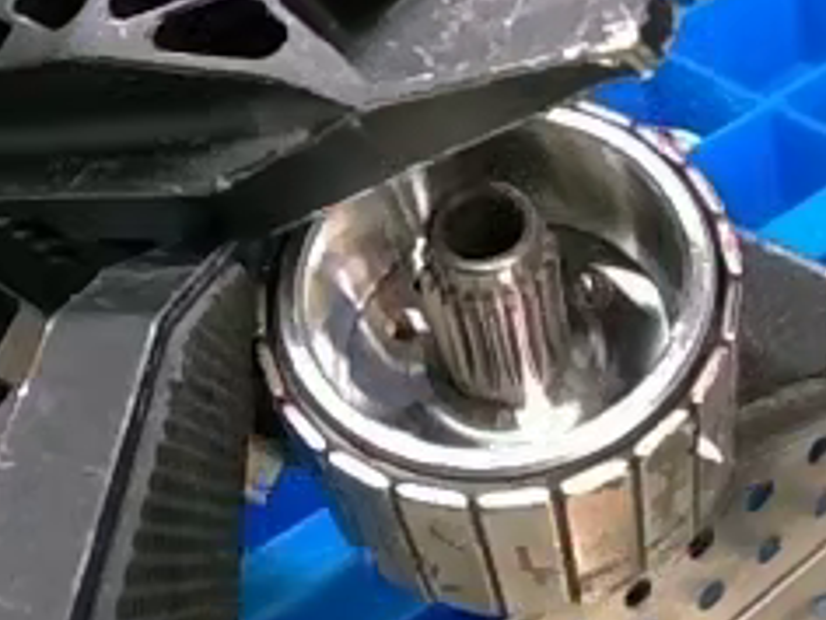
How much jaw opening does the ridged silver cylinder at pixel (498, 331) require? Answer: Something like 0.4 in.
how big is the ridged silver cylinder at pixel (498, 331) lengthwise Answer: Roughly 0.7 in at its longest.
